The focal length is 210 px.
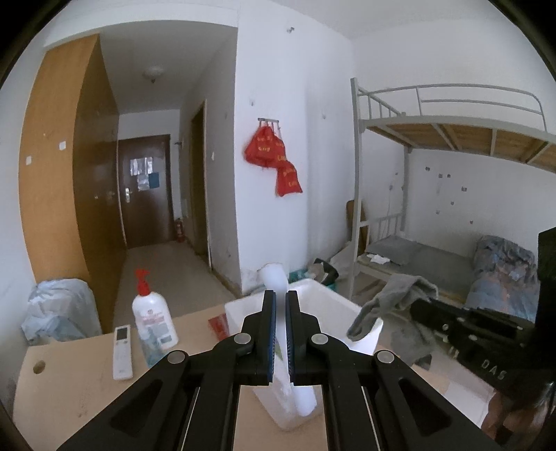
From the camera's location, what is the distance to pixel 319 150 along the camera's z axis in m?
1.923

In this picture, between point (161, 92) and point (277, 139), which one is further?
point (161, 92)

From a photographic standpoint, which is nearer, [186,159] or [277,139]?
[277,139]

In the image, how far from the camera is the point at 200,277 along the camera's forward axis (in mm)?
2325

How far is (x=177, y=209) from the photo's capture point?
3609mm

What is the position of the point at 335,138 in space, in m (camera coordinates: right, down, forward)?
(0.593, -1.080, 2.008)

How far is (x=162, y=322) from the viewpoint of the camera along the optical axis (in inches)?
14.80

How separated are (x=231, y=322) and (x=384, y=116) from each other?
2285mm

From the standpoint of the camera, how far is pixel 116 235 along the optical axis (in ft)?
7.875

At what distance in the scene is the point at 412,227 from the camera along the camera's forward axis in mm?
1939

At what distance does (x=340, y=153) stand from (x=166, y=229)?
10.500 ft

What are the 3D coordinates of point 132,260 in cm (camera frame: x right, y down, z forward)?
(-223.5, 29.1, 270.6)

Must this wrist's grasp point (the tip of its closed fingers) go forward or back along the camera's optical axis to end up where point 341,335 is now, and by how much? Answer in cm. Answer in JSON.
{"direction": "forward", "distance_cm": 18.3}

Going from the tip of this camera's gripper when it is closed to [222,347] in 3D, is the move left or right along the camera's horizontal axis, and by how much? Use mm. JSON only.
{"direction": "left", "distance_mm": 21}

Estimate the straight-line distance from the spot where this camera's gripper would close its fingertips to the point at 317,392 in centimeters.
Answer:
18.6

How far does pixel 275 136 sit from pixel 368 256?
46.49 inches

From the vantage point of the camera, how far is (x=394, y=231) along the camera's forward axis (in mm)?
2014

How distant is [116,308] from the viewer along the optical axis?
1.570 meters

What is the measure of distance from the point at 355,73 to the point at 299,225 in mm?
2070

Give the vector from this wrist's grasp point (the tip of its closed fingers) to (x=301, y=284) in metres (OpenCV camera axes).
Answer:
(0.041, 0.043, 0.251)

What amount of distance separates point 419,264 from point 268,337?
5.542 feet

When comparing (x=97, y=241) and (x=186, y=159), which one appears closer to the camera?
(x=97, y=241)

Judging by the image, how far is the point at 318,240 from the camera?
2199 millimetres

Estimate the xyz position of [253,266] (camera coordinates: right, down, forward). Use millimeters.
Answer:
(-219, 217, 1823)

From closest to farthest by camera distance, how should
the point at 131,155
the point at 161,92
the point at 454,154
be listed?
the point at 454,154
the point at 161,92
the point at 131,155

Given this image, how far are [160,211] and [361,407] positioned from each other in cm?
407.7

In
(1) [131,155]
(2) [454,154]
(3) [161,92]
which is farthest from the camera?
(1) [131,155]
